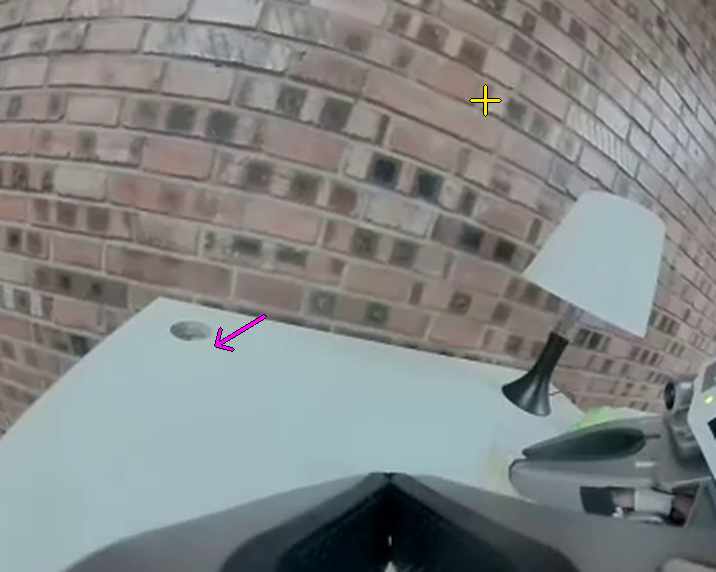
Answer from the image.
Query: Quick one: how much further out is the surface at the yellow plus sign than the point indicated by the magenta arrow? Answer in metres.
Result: It's 0.068 metres farther away.
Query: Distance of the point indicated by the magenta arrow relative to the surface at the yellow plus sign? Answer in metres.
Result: Approximately 0.569 metres.
